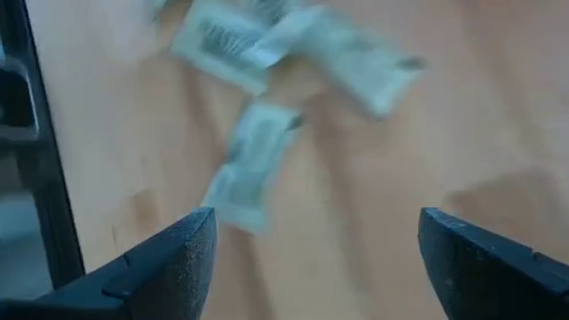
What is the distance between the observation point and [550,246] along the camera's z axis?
143mm

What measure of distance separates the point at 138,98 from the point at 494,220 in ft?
0.597

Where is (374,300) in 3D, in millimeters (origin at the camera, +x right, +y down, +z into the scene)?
(39, 61, 158)

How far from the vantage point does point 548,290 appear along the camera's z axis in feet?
0.198

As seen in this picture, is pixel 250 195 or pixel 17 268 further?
pixel 17 268

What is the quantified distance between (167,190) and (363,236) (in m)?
0.100

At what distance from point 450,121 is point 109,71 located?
179 millimetres

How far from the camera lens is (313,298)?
0.164 meters

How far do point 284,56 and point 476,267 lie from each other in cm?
12.7

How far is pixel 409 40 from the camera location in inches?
6.47

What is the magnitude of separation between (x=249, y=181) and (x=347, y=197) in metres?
0.046

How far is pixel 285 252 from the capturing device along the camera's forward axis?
17.0 centimetres

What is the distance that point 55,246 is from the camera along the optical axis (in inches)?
7.89

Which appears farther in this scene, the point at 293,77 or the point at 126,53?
the point at 126,53

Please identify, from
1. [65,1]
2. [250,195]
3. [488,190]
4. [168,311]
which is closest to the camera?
[168,311]

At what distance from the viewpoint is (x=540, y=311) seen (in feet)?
0.203

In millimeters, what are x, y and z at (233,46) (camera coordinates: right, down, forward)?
(-25, -56, 180)

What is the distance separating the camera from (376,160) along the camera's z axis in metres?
0.163

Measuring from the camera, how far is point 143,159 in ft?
0.636

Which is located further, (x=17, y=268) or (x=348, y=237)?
(x=17, y=268)

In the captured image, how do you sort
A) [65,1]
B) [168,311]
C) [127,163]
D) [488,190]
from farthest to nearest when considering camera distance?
[65,1] → [127,163] → [488,190] → [168,311]

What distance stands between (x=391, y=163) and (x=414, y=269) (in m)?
0.046

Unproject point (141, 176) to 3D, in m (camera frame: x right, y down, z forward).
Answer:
(-0.075, 0.009, 0.193)
